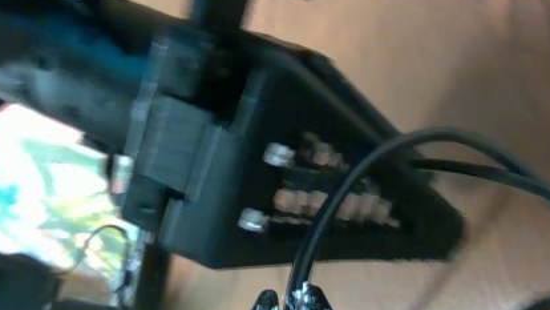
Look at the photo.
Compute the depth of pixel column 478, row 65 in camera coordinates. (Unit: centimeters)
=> Approximately 21.9 cm.
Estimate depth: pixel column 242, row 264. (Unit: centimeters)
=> Depth: 12.7 cm.
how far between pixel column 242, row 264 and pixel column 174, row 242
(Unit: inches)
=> Around 0.8 in.
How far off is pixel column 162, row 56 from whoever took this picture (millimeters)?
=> About 118 mm from the camera.
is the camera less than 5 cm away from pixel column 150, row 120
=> No
